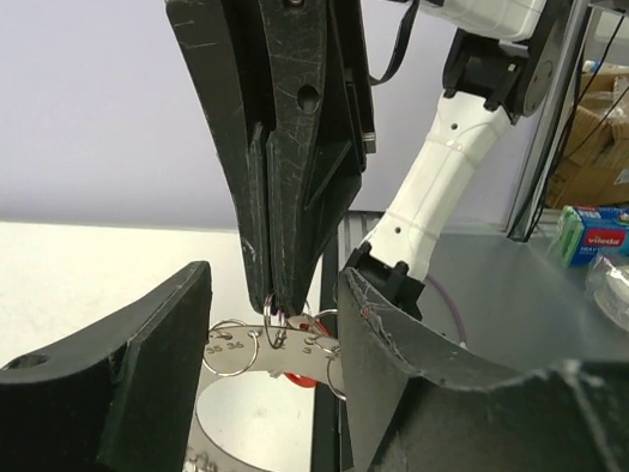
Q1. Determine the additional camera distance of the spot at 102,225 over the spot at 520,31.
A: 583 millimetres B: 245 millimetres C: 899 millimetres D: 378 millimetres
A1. D

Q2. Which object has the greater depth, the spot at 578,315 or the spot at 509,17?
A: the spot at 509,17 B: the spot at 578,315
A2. B

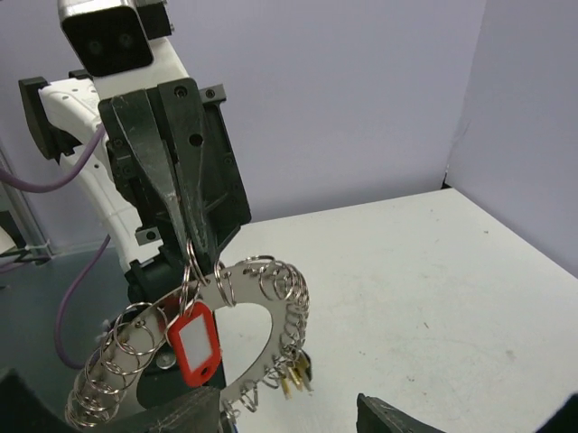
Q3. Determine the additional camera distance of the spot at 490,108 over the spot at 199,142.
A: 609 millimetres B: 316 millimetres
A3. A

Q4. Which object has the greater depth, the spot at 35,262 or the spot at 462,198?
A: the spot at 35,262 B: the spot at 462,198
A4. B

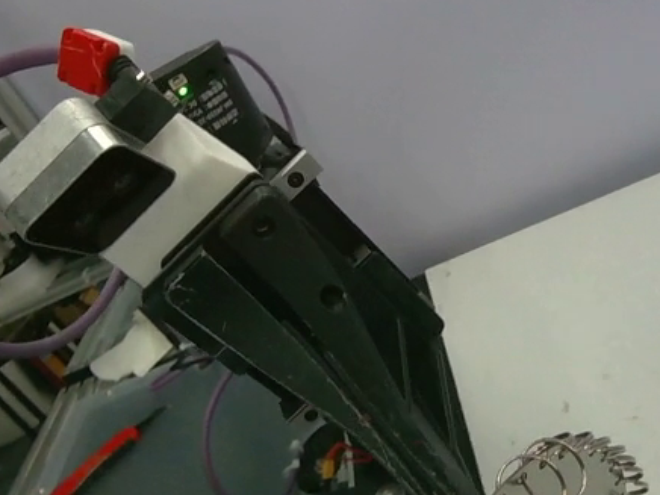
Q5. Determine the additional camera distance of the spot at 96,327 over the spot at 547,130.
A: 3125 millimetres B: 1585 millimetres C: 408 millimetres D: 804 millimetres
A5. C

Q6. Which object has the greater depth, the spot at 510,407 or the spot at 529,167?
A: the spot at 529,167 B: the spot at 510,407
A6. A

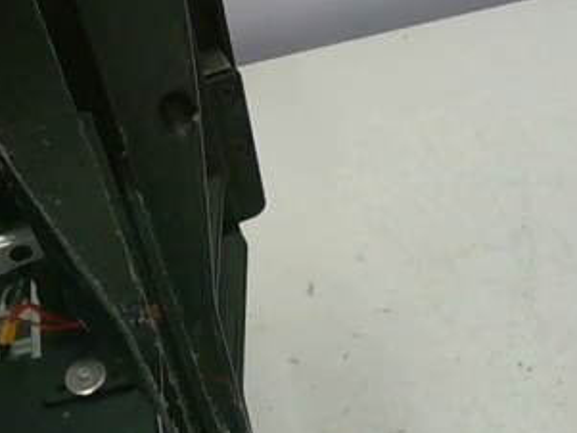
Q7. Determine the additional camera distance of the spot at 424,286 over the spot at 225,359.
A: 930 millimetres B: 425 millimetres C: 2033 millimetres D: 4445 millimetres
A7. B

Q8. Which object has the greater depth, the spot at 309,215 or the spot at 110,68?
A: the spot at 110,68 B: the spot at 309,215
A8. B

